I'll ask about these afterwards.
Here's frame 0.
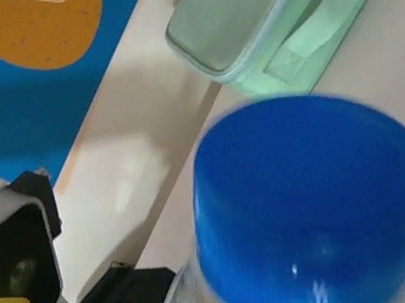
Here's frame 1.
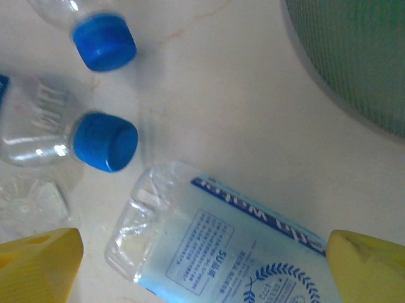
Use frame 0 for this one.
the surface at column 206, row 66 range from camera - 19.1 inches
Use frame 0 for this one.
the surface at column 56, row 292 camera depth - 6.2 inches
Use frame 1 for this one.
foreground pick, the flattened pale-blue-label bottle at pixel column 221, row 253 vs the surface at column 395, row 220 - the flattened pale-blue-label bottle at pixel column 221, row 253
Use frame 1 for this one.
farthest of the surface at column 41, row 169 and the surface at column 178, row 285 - the surface at column 41, row 169
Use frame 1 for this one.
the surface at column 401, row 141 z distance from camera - 5.3 inches
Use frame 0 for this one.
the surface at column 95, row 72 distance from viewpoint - 24.6 inches
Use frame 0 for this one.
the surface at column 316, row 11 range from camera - 16.5 inches
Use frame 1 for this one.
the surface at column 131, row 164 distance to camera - 6.5 inches
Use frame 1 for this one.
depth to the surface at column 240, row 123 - 6.0 inches
